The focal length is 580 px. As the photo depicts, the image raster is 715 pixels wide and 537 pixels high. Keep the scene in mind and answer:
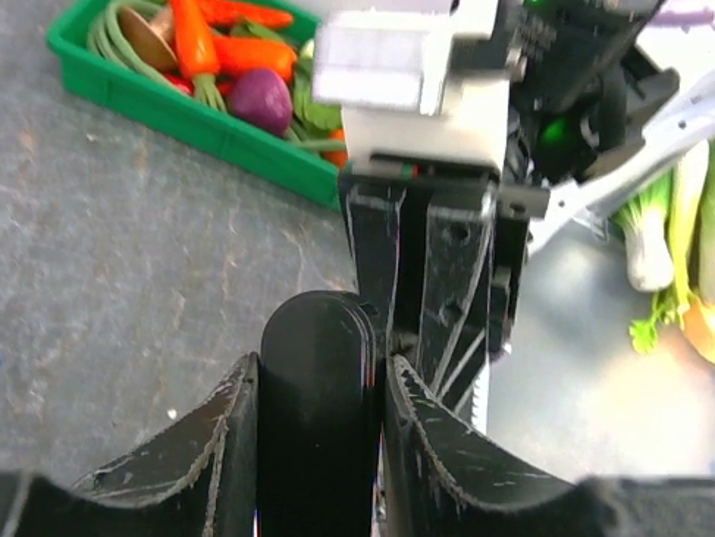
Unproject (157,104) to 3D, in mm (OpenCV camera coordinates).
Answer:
(-194, -159, 555)

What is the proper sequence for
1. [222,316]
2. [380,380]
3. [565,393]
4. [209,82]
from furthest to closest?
1. [565,393]
2. [209,82]
3. [222,316]
4. [380,380]

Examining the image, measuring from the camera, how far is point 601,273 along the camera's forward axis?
2.582 feet

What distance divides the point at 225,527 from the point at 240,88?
1.834 ft

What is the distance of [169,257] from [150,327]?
7.4cm

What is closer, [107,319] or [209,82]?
[107,319]

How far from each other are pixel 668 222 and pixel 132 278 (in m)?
0.677

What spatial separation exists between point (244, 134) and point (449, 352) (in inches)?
15.61

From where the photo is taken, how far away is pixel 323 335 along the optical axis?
12.2 cm

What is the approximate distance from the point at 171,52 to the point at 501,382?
480 mm

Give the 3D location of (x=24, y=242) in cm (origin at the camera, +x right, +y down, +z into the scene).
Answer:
(-27.6, -2.1, 46.2)

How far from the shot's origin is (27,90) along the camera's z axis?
54.7 cm

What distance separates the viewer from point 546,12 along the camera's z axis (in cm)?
22.5

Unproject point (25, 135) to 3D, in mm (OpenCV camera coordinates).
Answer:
(-307, -123, 519)

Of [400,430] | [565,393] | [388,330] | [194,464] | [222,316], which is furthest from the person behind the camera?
[565,393]

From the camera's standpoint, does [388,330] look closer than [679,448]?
Yes

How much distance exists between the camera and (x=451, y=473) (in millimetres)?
78

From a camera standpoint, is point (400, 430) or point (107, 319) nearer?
point (400, 430)

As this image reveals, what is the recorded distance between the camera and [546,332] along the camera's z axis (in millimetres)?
678

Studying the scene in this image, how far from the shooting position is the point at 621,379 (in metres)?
0.687

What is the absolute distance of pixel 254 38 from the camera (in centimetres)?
64.7

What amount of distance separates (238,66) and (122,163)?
164 mm

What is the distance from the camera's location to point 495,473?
0.078 metres
